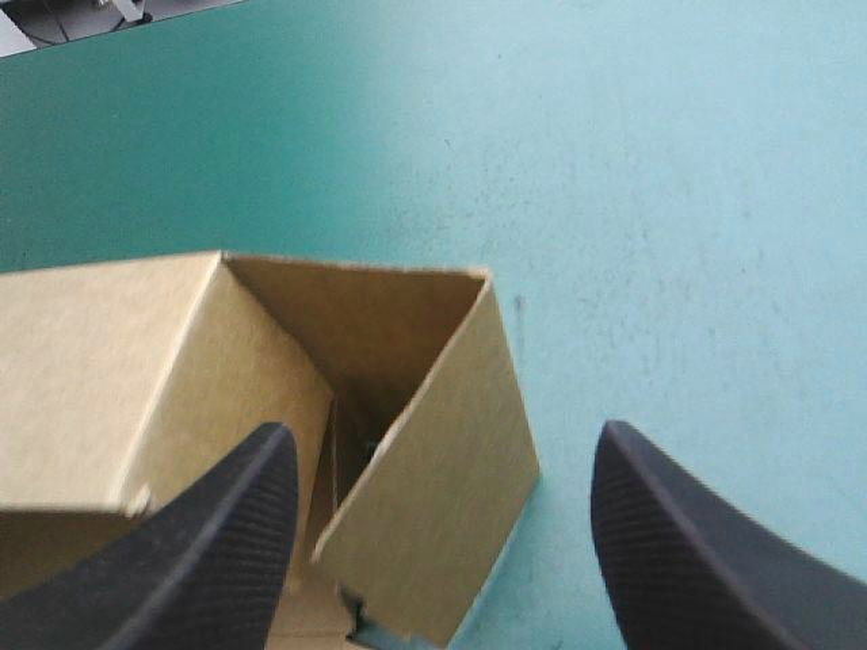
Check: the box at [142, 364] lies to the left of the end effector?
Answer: yes
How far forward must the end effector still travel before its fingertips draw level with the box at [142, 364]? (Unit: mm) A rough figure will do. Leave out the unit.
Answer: 116
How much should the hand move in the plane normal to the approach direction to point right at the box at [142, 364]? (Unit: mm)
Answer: left 107, then down 38
